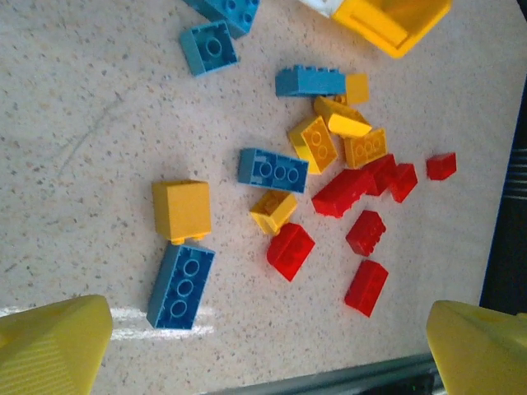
Poking the yellow lego near 182,202 so it drifts away from the long blue lego near 300,81: right or left side, as the camera sees it?
Right.
Project the centers of the yellow lego near 182,202 and the long blue lego near 300,81 onto the image's horizontal axis. Which end of the resulting interval, left or right, comes from the long blue lego near 300,81?
Right.
If you convert top-origin pixel y to y-up coordinates using y' = height - y, which has the larger y', the blue brick near 185,263 or the yellow lego near 182,202?
The yellow lego.
